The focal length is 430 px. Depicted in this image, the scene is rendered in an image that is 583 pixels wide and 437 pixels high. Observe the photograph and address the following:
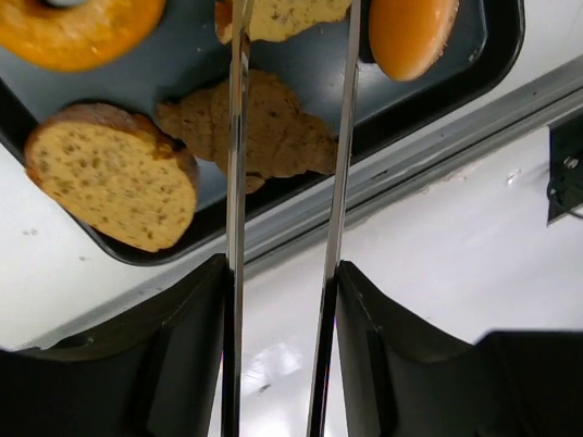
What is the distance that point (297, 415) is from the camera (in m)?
0.508

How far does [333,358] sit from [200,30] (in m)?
0.357

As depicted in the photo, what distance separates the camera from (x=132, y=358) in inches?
2.59

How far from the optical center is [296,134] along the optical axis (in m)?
0.254

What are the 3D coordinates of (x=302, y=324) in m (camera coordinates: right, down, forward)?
(0.011, 0.105, 0.424)

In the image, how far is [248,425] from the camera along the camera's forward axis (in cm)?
49.0

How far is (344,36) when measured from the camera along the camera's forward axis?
0.955 feet

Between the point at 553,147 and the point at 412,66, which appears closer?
the point at 412,66

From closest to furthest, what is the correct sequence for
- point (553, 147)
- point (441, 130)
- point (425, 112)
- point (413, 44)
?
point (413, 44) → point (425, 112) → point (441, 130) → point (553, 147)

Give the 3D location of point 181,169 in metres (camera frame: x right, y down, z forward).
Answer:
(-0.072, -0.032, 0.282)

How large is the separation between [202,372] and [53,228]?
9.66 inches

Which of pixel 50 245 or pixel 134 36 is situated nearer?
pixel 134 36

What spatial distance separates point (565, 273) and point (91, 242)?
522 mm

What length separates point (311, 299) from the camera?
409 millimetres

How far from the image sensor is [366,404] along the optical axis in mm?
81

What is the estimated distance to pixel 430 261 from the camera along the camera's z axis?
1.403 feet

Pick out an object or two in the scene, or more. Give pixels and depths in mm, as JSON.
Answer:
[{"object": "seeded slice", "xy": [113, 175], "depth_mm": 263}, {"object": "dark croissant", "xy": [255, 132], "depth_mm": 256}, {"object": "glazed bun", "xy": [412, 7], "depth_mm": 254}, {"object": "metal rail", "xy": [472, 115], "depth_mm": 358}]

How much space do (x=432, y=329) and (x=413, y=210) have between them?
1.030 feet
